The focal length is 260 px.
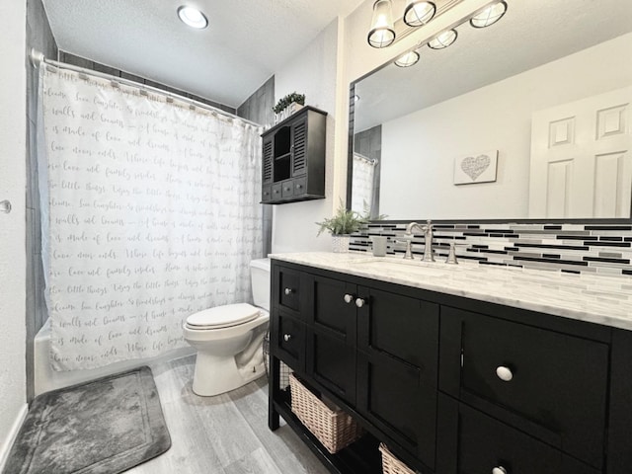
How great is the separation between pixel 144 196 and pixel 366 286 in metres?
1.75

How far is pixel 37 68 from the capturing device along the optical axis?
149 centimetres

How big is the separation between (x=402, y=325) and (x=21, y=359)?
187cm

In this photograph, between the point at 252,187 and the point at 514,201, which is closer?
the point at 514,201

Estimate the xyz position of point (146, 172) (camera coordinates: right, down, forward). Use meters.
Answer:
(-1.20, -0.46, 1.81)

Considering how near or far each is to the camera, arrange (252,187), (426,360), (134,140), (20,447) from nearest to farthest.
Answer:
(426,360) < (20,447) < (134,140) < (252,187)

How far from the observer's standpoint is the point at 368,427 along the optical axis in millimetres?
838

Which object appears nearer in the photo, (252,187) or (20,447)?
(20,447)

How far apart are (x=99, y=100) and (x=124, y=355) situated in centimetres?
168

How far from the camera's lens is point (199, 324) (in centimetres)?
151

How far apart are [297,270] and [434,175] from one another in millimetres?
791

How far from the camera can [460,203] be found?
113 centimetres

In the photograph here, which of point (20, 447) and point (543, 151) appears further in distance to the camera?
point (20, 447)

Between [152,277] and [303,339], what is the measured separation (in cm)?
135

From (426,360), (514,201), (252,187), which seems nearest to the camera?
(426,360)

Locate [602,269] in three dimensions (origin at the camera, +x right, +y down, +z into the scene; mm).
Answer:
(910, 102, 811)

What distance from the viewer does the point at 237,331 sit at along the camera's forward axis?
158 centimetres

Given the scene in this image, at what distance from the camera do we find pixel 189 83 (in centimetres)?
244

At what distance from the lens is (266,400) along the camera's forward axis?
5.18 feet

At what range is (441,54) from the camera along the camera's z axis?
120 cm

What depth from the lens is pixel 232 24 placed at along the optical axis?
1716 mm

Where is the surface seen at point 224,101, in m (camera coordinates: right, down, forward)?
(-1.00, -1.49, 2.79)

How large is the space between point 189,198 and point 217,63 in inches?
46.2
